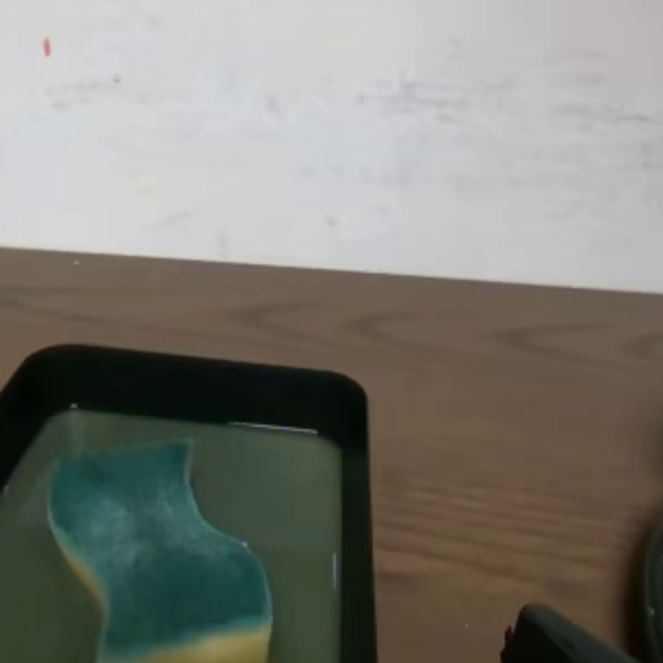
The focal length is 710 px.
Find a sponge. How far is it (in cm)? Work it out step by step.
Pixel: (174, 577)
Opposite edges: (88, 586), (240, 541)
Apparent size = sqrt((240 - 88)**2 + (586 - 541)**2) = 159 px
Actual size ~ 6.3 cm
Distance = focal length * actual size / apparent size = 710 * 6.3 / 159 = 28.1 cm
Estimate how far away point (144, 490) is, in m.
0.311
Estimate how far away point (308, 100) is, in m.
0.517
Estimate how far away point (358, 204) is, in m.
0.558
